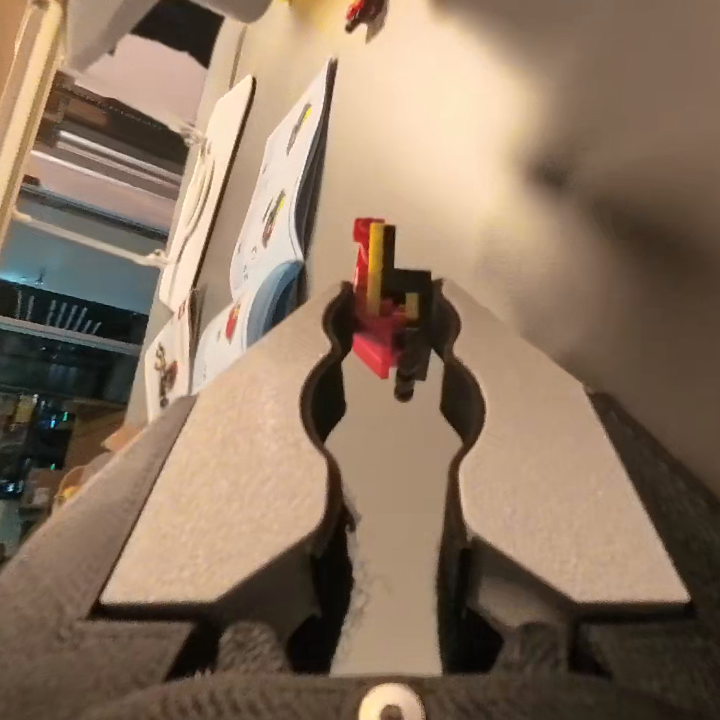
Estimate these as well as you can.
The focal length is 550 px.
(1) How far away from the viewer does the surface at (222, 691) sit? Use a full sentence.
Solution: The surface at (222, 691) appears at a camera distance of 5.4 centimetres.
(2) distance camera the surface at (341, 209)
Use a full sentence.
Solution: Measured from the camera, the surface at (341, 209) is 26.6 centimetres away.
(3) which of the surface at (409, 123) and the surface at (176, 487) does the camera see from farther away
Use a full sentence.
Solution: Of the surface at (409, 123) and the surface at (176, 487), the one with the larger depth is the surface at (409, 123).
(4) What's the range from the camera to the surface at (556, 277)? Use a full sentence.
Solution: The surface at (556, 277) is at a depth of 13.9 centimetres.
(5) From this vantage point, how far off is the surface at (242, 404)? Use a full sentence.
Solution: The surface at (242, 404) has a depth from the camera of 9.5 centimetres.
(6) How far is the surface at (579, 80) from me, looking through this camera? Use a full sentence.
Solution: The distance from the camera to the surface at (579, 80) is 14.7 centimetres.
